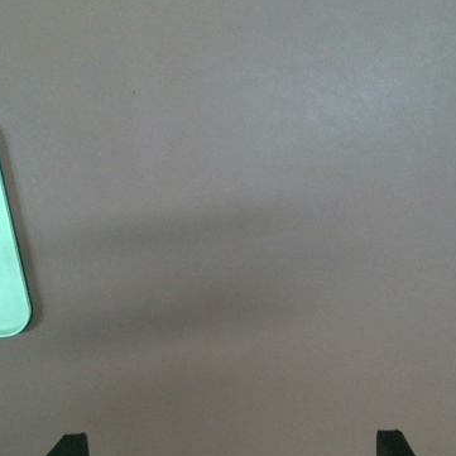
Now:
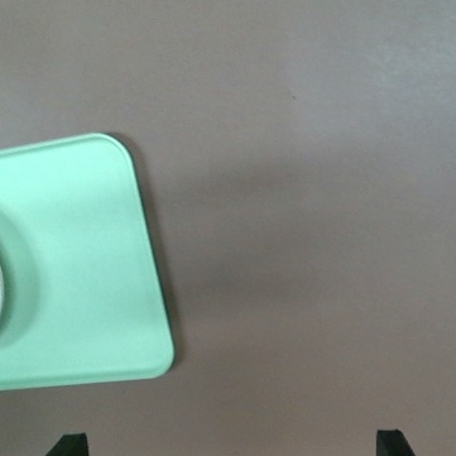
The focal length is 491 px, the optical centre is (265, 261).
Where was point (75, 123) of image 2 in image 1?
out of view
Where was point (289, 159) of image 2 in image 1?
[129, 144]
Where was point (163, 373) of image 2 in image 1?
[17, 333]
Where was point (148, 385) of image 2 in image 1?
[5, 346]
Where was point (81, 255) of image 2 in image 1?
out of view
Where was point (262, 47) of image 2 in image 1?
[105, 49]
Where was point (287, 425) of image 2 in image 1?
[131, 380]
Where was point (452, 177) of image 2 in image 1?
[261, 164]
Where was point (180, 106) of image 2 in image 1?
[35, 94]
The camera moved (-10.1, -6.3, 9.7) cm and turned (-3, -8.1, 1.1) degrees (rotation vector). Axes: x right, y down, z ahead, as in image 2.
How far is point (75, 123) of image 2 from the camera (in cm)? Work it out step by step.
Match in image 1: out of view, so can't triangulate
Depth ≈ 48.7 cm
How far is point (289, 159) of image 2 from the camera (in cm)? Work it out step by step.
Match in image 1: (129, 144)
Lens distortion: small
With the camera's turn undone = (129, 144) rotated by (3, 8.1, -1.1) degrees = (198, 122)
Shift in x = 198 - 289 = -91 px
Pixels from centre = 198 - 265 = -67 px
Depth = (focal length × move right - pixels from centre × move ahead) / shift = (491 × (-10.1) - (-67) × 9.7) / (-91) = (-4959.1 - (-649.9)) / (-91) = -4309.2 / (-91) = 47.4 cm
